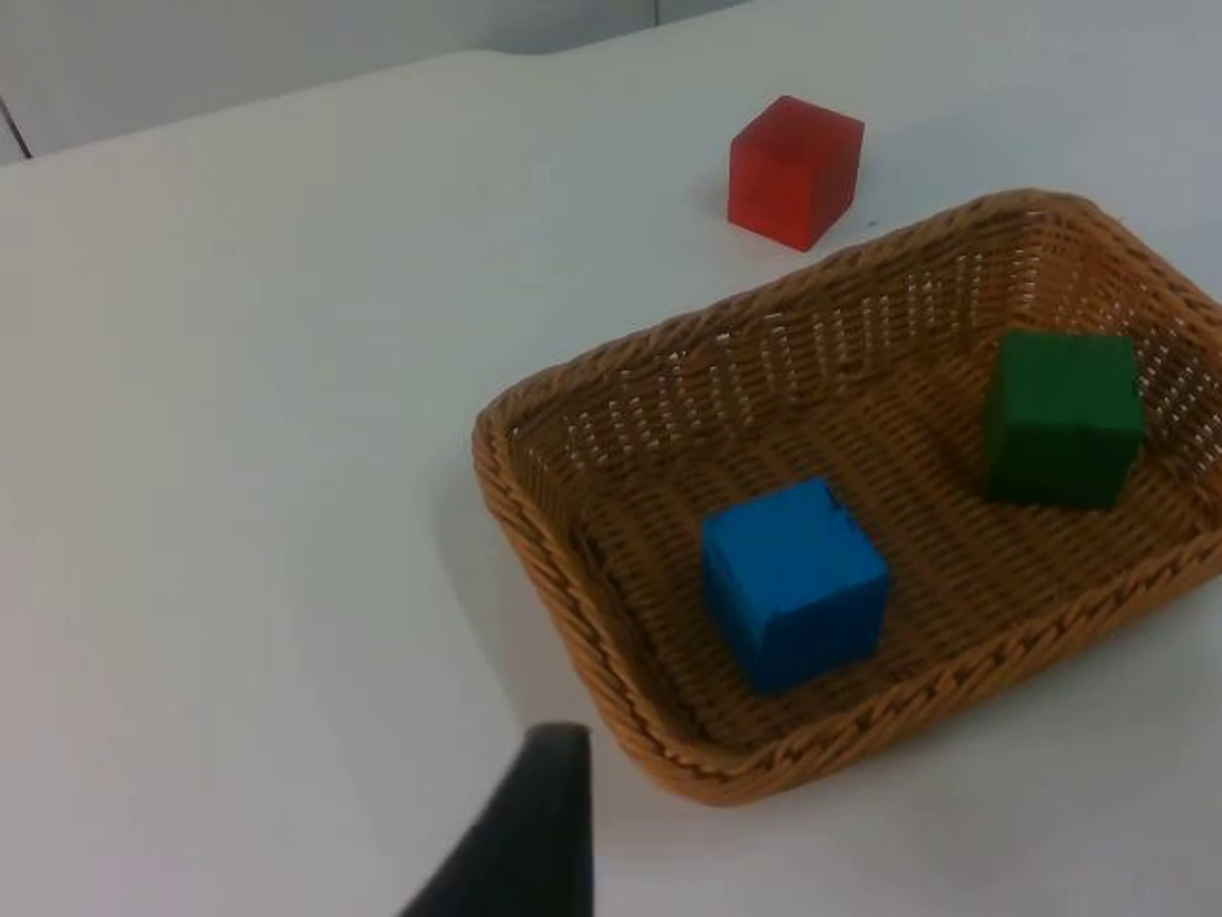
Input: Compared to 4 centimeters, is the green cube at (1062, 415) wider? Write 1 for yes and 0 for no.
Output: 1
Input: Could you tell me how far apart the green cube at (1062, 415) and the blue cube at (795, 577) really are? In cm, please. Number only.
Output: 12.6
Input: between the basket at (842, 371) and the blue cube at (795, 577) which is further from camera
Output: basket
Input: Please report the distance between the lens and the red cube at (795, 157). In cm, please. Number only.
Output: 56.8
